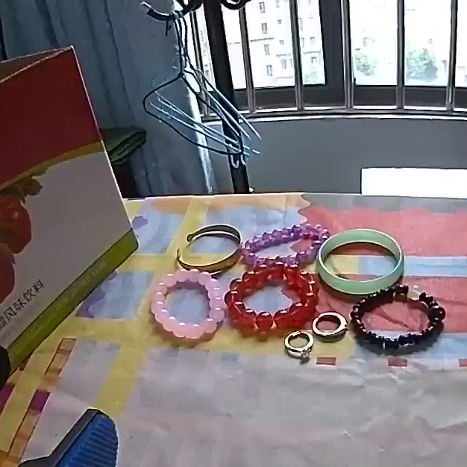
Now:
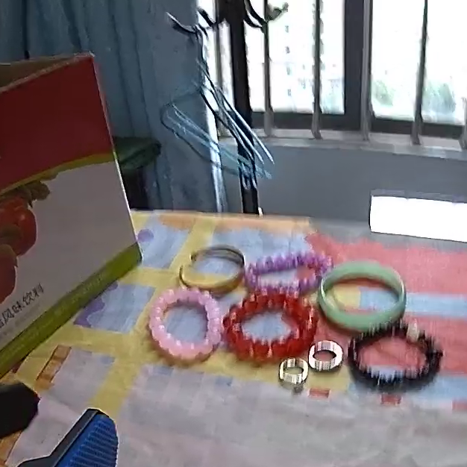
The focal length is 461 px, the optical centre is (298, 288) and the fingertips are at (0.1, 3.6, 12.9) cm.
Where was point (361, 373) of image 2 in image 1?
[366, 338]
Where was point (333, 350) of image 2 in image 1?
[335, 318]
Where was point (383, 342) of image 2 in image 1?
[385, 306]
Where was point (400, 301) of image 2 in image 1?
[399, 265]
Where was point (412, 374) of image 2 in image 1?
[416, 335]
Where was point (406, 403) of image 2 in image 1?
[413, 364]
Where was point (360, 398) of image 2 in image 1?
[367, 363]
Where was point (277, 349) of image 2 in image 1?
[281, 321]
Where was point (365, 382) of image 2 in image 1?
[370, 346]
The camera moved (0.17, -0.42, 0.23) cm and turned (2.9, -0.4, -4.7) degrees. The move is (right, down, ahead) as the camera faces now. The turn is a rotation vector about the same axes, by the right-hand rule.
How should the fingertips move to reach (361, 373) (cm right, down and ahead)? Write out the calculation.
In image 1: (366, 338)
Lens distortion: small
Without the rotation = (366, 338) rotated by (-2.9, 0.4, 4.7) degrees = (364, 367)
Parallax in y = 367 - 373 = -6 px, too small to triangulate
Depth by eye ≈ 32.5 cm
Right of the camera ≈ 4.5 cm
Down from the camera ≈ 6.2 cm
From the fingertips = (right, down, depth) - fingertips = (4.5, 6.2, 32.5) - (0.1, 3.6, 12.9) = (4.4, 2.6, 19.6) cm
Between the fingers? no
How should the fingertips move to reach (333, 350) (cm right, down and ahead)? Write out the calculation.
In image 1: (335, 318)
Lens distortion: small
Without the rotation = (335, 318) rotated by (-2.9, 0.4, 4.7) degrees = (335, 345)
Parallax in y = 345 - 350 = -5 px, too small to triangulate
Depth by eye ≈ 34.4 cm
Right of the camera = (x - centre x) × depth / focal length = (333 - 298) × 34.4 / 461 = 2.6 cm
Down from the camera = (y - centre y) × depth / focal length = (350 - 288) × 34.4 / 461 = 4.6 cm
From the fingertips = (right, down, depth) - fingertips = (2.6, 4.6, 34.4) - (0.1, 3.6, 12.9) = (2.5, 1.0, 21.5) cm
Between the fingers? no
